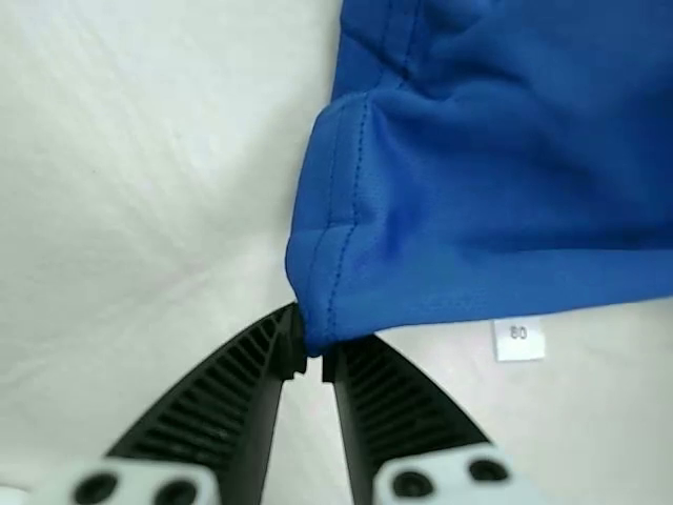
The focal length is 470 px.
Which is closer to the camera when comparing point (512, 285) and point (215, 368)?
point (215, 368)

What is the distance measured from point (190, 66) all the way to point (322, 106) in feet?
0.141

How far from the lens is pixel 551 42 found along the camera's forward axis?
0.446ft

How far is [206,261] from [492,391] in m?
0.119

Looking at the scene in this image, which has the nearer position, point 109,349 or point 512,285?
point 512,285

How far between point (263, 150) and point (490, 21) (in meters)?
0.078

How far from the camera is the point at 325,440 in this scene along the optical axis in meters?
0.197

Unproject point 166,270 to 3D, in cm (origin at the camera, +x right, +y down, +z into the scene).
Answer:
(-6.2, 0.7, 17.4)

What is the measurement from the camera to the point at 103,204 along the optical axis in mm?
167

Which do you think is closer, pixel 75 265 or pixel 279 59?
pixel 279 59

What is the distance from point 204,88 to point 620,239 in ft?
0.472

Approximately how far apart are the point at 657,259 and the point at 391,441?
0.408 ft

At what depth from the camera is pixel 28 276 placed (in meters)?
0.177

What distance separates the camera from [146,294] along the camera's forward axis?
17.8cm

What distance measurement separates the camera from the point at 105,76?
0.152 metres

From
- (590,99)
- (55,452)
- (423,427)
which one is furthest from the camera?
(55,452)

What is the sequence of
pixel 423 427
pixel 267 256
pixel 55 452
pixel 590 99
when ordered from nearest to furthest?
1. pixel 423 427
2. pixel 590 99
3. pixel 267 256
4. pixel 55 452

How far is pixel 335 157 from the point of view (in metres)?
0.138

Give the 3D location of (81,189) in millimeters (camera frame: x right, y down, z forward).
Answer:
(-88, -21, 165)

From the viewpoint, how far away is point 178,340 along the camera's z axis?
0.184 metres

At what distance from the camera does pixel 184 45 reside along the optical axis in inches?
5.81

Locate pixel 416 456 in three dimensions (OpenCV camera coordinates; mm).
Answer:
(14, 34, 80)
